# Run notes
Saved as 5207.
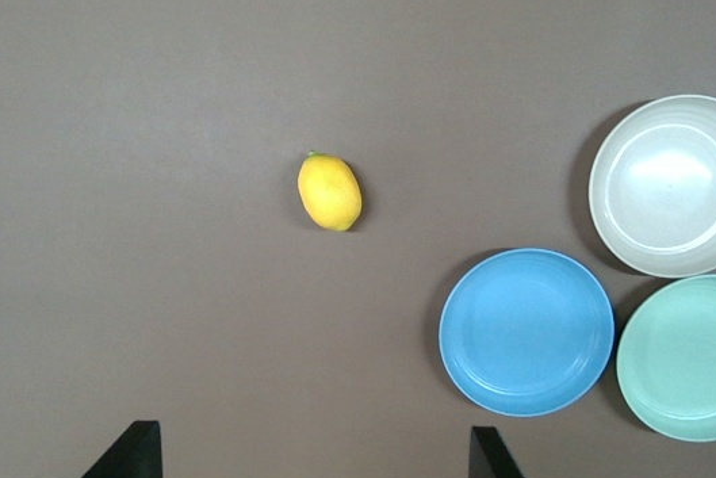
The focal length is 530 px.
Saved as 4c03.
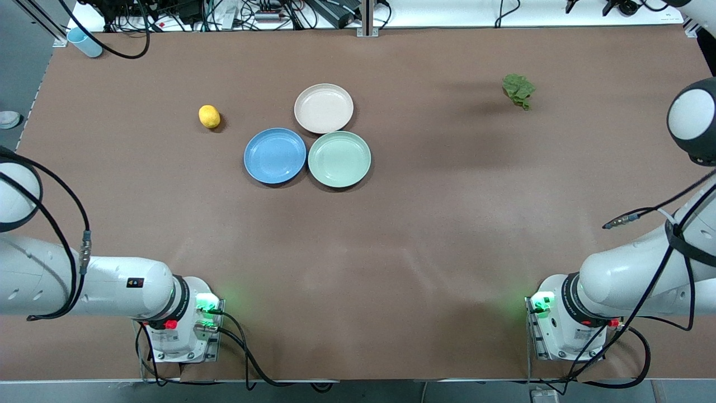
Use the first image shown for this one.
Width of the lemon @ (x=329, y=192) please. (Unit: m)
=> 0.067 metres.
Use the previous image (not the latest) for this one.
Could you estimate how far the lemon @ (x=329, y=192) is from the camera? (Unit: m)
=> 0.538 metres.
